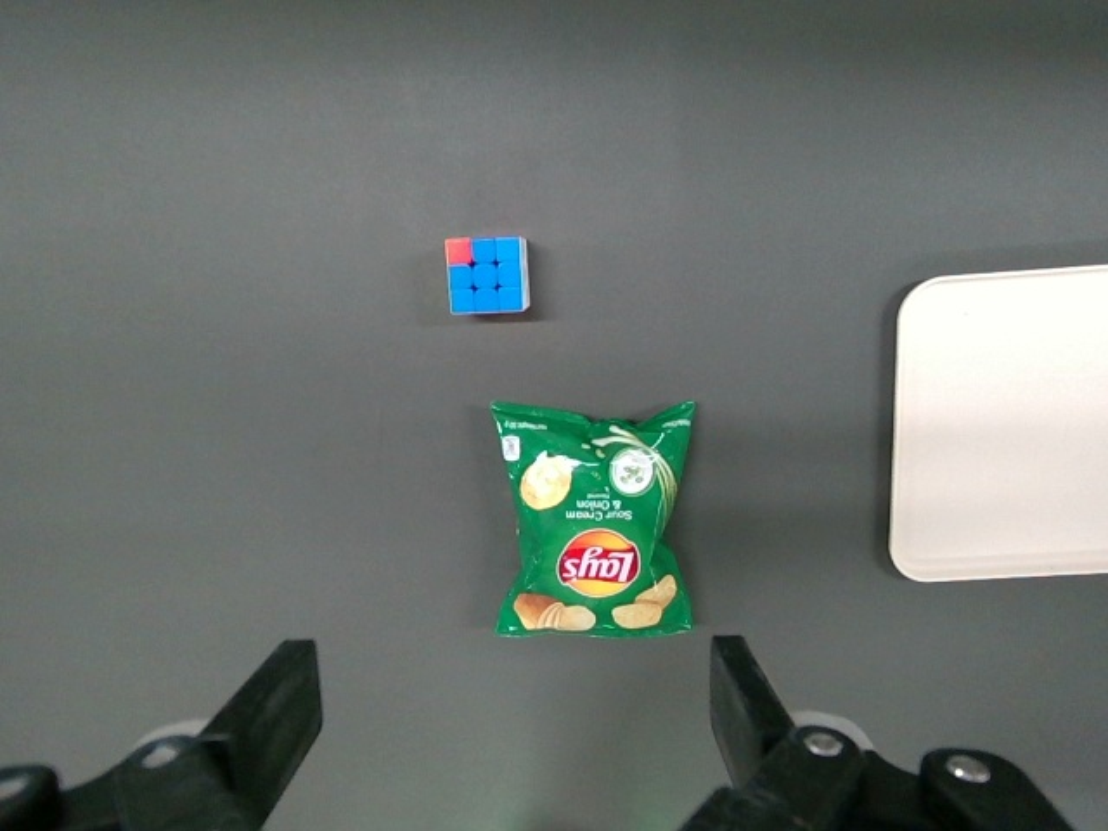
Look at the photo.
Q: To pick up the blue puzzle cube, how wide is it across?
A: Roughly 59 millimetres.
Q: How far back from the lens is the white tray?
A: I'd estimate 570 millimetres.
